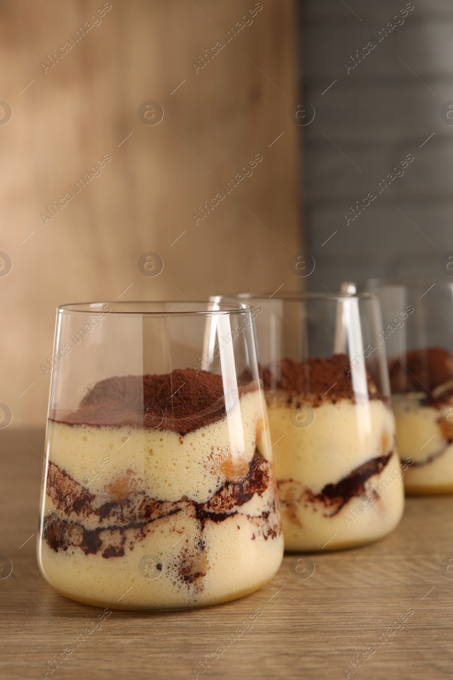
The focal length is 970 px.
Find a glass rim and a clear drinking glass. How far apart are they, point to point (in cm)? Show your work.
Glass rim: at (151, 303), depth ≈ 36.5 cm
Clear drinking glass: at (157, 457), depth ≈ 31.5 cm
Difference in the image plane ≈ 5.2 cm
Depth difference = 36.5 − 31.5 = 5.0 cm
Straight-line distance = √(difference in the image plane² + depth difference²) = √(5.2² + 5.0²) = 7.2 cm
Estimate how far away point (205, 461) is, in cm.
32.0
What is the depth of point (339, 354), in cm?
38.6
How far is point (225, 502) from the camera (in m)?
0.323
